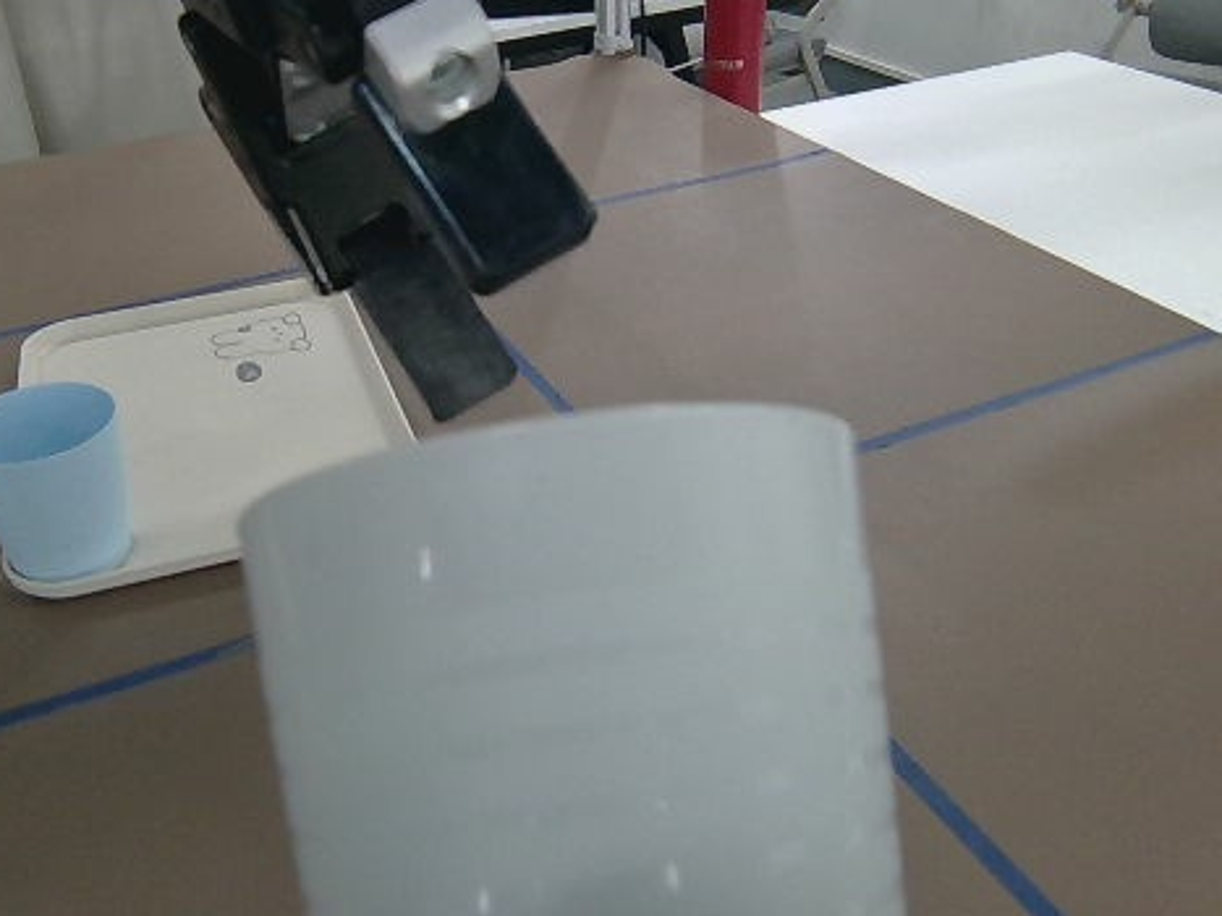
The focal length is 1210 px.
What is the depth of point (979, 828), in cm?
45.2
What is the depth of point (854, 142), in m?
1.393
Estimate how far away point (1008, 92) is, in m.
1.521
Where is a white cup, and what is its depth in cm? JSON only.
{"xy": [571, 666], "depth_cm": 10.0}
